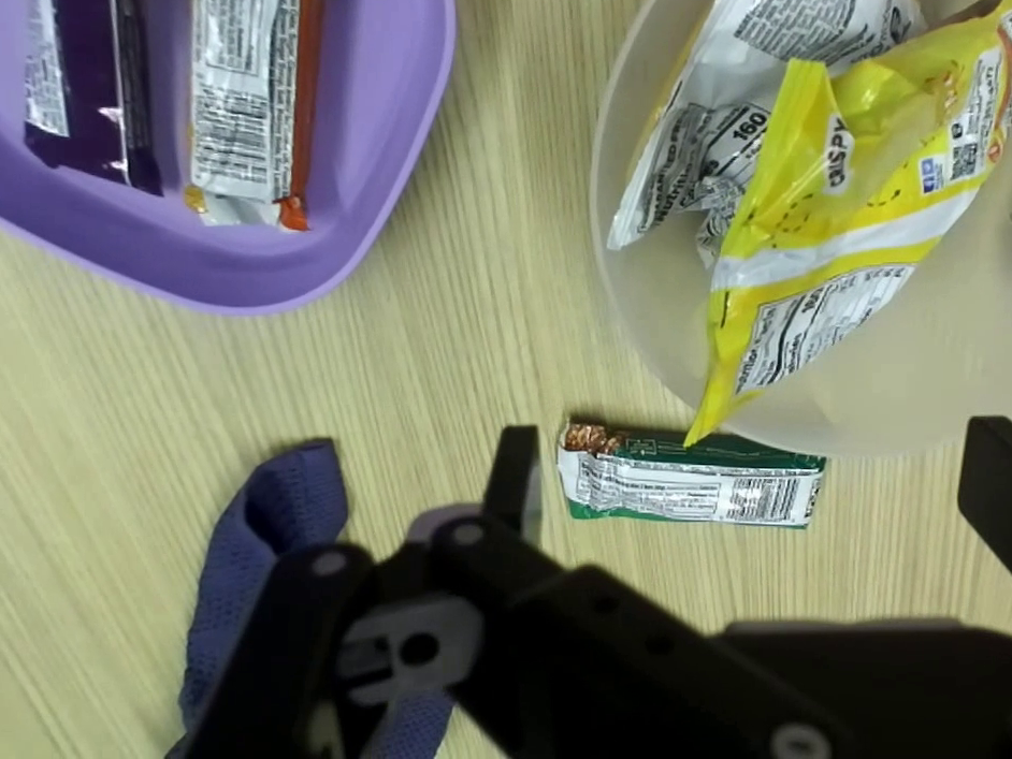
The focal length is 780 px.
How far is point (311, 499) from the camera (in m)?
0.379
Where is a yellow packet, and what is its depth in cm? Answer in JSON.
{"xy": [855, 233], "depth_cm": 22.5}
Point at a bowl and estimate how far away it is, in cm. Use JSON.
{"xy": [985, 329], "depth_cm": 32.8}
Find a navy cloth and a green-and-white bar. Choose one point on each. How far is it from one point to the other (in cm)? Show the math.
Navy cloth: pixel (263, 511), depth ≈ 37.4 cm
Green-and-white bar: pixel (695, 482), depth ≈ 36.9 cm
Gap in the image plane ≈ 20.6 cm
Depth gap = 37.4 - 36.9 = 0.5 cm
Distance = √(gap in the image plane² + depth gap²) = √(20.6² + 0.5²) = 20.6 cm
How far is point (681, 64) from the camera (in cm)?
22.5
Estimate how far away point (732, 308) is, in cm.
22.3
